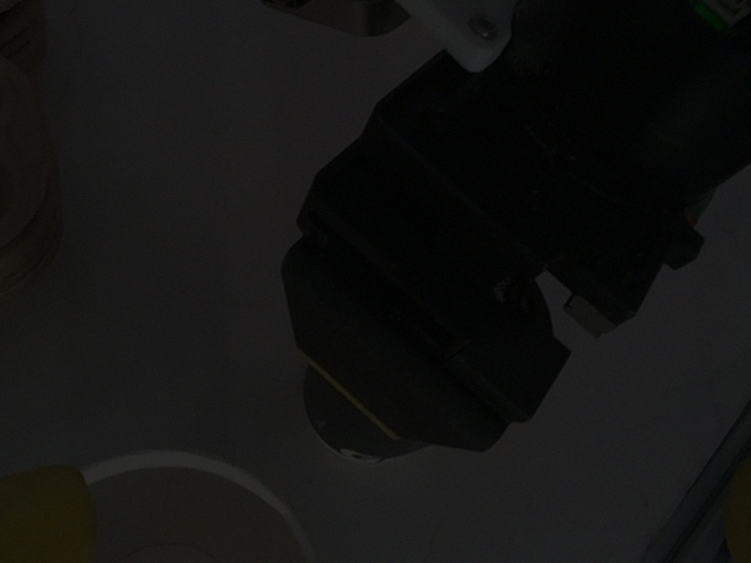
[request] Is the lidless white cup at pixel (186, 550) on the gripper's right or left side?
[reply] Left.
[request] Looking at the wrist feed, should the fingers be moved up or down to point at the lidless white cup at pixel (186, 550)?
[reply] Down.
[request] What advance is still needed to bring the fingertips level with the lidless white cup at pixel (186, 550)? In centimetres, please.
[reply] About 10.3 cm.
